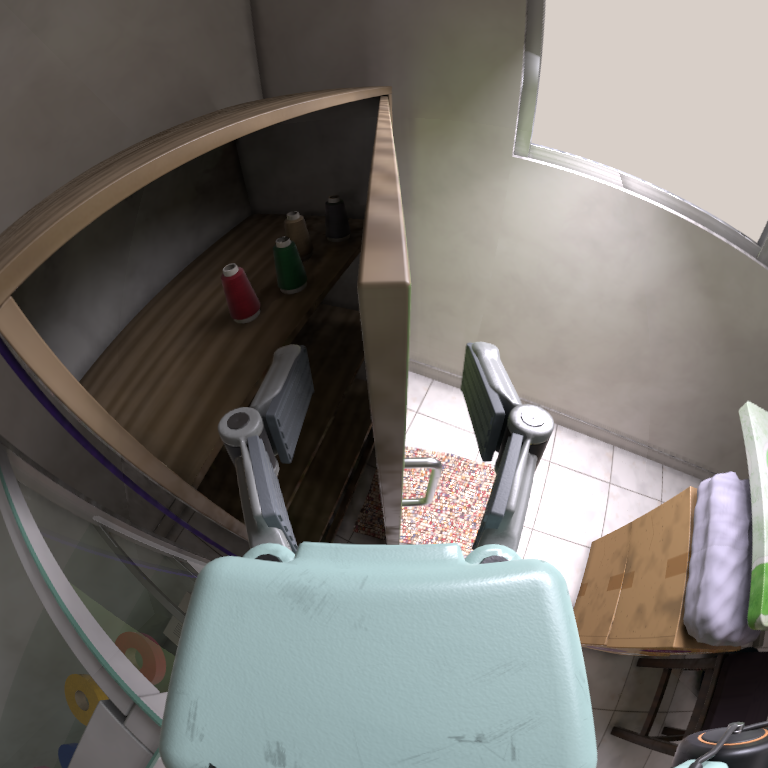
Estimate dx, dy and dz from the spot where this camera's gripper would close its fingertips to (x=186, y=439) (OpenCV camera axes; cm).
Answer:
(-30.4, 8.6, 31.9)

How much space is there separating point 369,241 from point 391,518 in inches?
9.67

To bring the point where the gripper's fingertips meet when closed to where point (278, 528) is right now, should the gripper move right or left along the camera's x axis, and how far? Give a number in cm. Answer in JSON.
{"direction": "left", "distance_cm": 2.8}

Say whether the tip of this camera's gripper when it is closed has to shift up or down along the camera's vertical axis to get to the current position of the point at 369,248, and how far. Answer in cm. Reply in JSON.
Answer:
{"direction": "up", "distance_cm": 4.4}

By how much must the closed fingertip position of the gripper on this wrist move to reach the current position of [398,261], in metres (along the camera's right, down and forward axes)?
(0.004, -0.037, -0.035)

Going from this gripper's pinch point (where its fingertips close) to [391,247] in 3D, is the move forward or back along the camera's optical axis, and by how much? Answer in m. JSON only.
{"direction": "back", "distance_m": 0.029}

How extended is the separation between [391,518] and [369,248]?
0.24m

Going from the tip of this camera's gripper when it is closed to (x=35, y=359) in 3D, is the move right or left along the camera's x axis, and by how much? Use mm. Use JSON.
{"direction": "left", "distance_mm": 259}

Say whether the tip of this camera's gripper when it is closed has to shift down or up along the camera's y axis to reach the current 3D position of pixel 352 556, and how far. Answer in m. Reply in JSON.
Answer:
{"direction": "down", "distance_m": 0.034}

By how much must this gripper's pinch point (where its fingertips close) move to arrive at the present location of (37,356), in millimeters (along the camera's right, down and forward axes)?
(-259, -19, 21)

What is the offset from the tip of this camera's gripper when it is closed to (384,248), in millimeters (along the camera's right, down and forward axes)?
(-1, -44, -29)

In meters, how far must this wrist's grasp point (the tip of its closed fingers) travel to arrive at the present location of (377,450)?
0.06

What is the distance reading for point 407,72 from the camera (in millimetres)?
616

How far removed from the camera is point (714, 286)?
60.9cm

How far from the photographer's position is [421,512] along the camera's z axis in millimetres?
1152

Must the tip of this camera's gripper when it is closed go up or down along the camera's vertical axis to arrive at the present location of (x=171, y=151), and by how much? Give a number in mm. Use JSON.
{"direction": "up", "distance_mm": 210}

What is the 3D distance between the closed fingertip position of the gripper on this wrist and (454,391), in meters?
1.38

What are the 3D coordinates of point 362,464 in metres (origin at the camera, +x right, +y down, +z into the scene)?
(-0.081, 0.303, 1.251)

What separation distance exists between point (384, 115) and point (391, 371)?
0.38 meters

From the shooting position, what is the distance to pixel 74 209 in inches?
6.00
